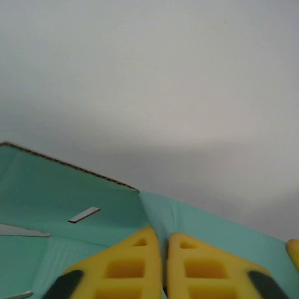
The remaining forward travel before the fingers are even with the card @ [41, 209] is 61 millimeters.
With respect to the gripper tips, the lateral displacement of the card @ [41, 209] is 85 millimeters to the left.
